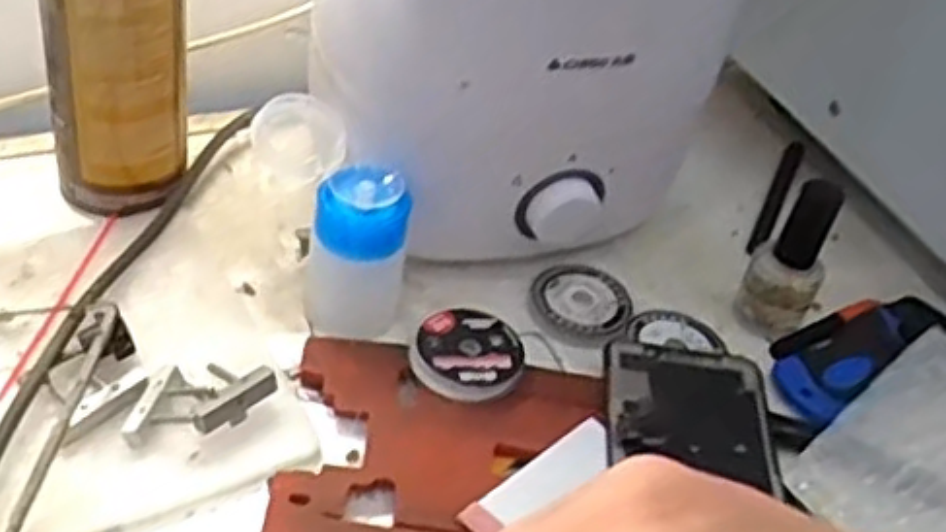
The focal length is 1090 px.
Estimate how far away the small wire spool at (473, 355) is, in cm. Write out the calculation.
Edges: (408, 355), (525, 355)
Real size: about 5.1 cm
Size in pixels = 525 - 408 = 117 px
Depth = focal length * real size / size in pixels = 1090 * 5.1 / 117 = 47.5 cm
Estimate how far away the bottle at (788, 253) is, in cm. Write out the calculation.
Edges: (824, 178), (760, 333)
Real size: about 7.6 cm
Size in pixels = sqrt((824 - 760)^2 + (333 - 178)^2) = 168 px
Depth = focal length * real size / size in pixels = 1090 * 7.6 / 168 = 49.3 cm
